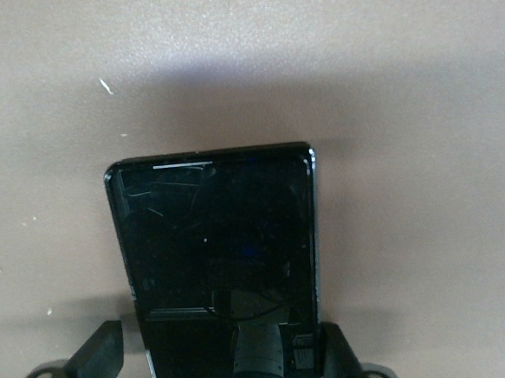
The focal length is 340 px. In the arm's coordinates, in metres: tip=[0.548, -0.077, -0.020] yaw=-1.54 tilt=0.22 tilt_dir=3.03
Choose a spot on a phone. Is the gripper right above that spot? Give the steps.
Phone: at (216, 225)
Going straight down, the gripper lands at: (224, 330)
Error right in the picture ≈ 0.001 m
Error up in the picture ≈ 0.068 m
Picture right, in the arm's axes = (cos(yaw), sin(yaw)) = (cos(-1.54), sin(-1.54)) = (0.031, -1.000)
Picture up, in the arm's axes = (-sin(yaw), cos(yaw)) = (1.000, 0.031)
Move = error right * picture right + error up * picture up = 0.001 * (0.031, -1.000) + 0.068 * (1.000, 0.031) = (0.068, 0.001) m
New position = tip + move = (0.548, -0.077) + (0.068, 0.001) = (0.616, -0.076) m
Distance to move = sqrt(0.068^2 + 0.001^2) = 0.068 m
Lined up (within 0.02 m)? 0.068 >= 0.02, so no
